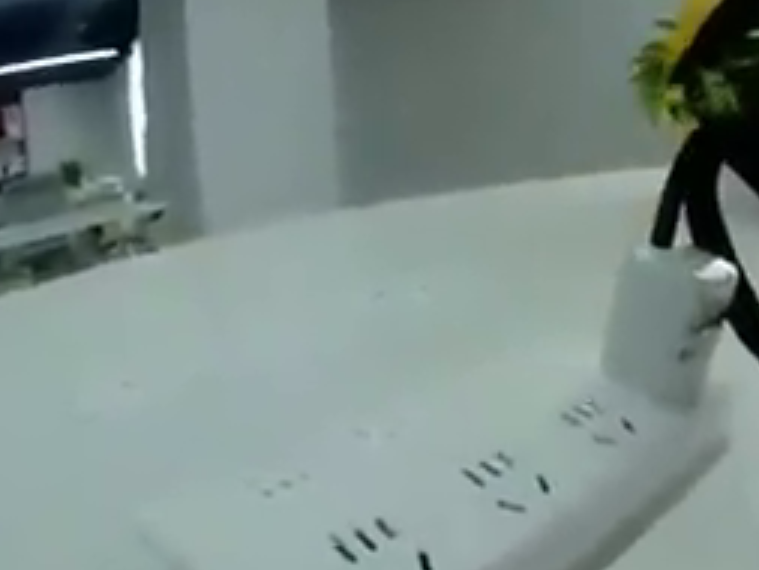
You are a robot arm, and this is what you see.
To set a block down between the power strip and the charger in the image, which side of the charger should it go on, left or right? Left.
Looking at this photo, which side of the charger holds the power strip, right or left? Left.
